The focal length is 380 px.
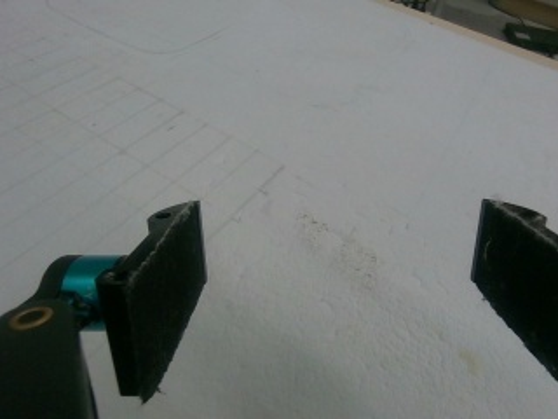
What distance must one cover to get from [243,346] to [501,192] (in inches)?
6.89

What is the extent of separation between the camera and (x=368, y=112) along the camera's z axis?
260 millimetres

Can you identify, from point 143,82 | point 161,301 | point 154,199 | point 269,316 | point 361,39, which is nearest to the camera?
point 161,301

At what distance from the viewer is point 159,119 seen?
237 mm

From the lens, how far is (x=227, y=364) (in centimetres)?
14.7

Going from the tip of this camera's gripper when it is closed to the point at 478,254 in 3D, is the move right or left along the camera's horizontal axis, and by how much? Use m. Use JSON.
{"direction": "right", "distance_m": 0.037}

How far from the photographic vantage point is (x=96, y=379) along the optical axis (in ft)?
0.452

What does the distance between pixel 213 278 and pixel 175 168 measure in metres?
0.073

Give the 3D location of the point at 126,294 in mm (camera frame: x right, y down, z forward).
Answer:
(-26, 14, 66)

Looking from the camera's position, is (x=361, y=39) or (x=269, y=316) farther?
(x=361, y=39)

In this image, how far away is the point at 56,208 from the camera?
0.189 m

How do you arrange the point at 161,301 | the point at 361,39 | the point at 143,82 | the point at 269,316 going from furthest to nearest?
the point at 361,39
the point at 143,82
the point at 269,316
the point at 161,301

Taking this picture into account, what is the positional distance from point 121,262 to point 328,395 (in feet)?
0.338

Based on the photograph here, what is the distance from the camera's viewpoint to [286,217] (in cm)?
19.5

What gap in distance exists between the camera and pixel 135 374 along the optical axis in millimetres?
69

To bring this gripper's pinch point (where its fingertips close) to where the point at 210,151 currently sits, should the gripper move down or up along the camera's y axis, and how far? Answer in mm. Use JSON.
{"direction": "up", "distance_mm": 40}

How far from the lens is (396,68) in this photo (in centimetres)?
30.2

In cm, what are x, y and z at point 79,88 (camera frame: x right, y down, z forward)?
(-12.9, -7.9, 25.1)

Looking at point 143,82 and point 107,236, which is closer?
point 107,236

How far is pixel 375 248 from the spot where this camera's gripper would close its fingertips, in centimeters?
8.4

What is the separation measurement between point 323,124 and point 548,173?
149 millimetres

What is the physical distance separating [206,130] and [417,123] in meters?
0.142

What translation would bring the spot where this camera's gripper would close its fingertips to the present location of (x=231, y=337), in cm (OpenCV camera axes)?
(-3.4, 4.5, 4.2)

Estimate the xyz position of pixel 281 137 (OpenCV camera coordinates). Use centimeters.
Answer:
(0.2, -4.5, 23.6)

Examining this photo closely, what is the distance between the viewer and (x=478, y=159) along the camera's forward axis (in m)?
0.238

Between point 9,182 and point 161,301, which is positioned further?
point 9,182

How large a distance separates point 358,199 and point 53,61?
0.753 ft
